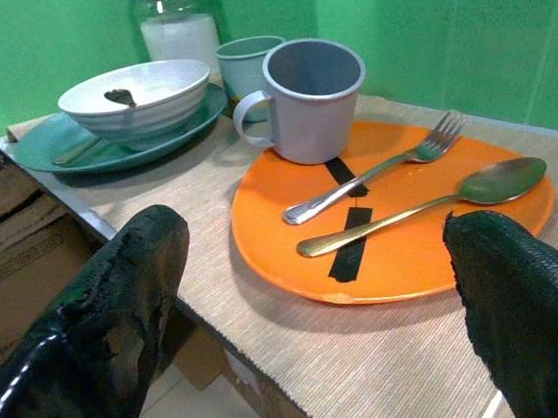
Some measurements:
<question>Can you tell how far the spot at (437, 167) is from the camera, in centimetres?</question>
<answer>32.0 centimetres</answer>
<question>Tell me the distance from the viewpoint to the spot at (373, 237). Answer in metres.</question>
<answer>0.267 metres</answer>
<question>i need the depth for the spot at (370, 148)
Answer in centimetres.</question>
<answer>35.8 centimetres</answer>
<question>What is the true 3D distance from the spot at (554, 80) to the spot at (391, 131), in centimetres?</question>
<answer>14.2 centimetres</answer>
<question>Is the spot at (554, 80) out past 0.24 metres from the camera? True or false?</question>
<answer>True</answer>
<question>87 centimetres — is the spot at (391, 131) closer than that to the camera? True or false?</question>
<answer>True</answer>
